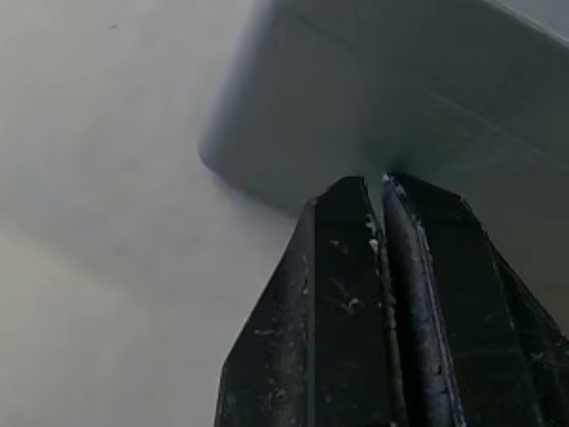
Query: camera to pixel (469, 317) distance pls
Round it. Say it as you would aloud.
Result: seven centimetres
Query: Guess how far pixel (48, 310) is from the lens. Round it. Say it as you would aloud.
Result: ten centimetres
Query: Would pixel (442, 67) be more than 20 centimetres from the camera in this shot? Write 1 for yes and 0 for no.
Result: 0
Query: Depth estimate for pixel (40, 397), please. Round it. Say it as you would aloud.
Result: ten centimetres
